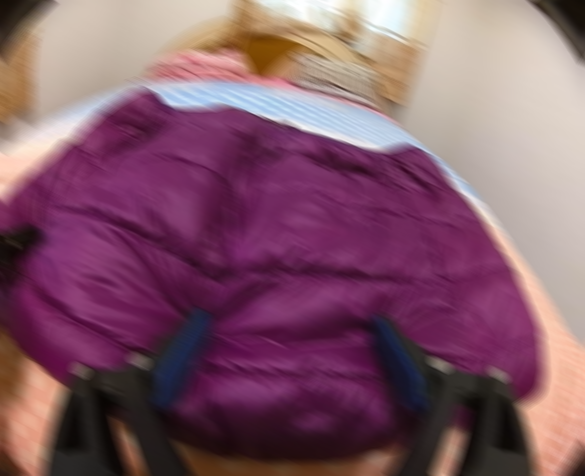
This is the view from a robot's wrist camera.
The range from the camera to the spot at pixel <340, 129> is 541mm.
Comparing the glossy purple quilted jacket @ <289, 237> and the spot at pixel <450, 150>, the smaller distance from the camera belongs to the glossy purple quilted jacket @ <289, 237>.
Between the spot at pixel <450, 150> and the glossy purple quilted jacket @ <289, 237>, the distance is 2045mm.
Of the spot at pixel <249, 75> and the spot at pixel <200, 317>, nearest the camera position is the spot at pixel <200, 317>.
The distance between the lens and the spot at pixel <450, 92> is 1327mm.
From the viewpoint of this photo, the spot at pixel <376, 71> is 1377mm away.
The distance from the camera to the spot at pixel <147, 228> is 100mm.
